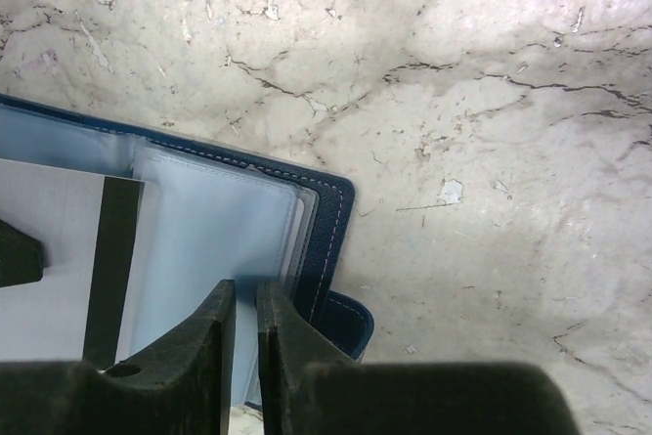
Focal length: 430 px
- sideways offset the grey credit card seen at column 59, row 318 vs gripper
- Left by 7 centimeters.
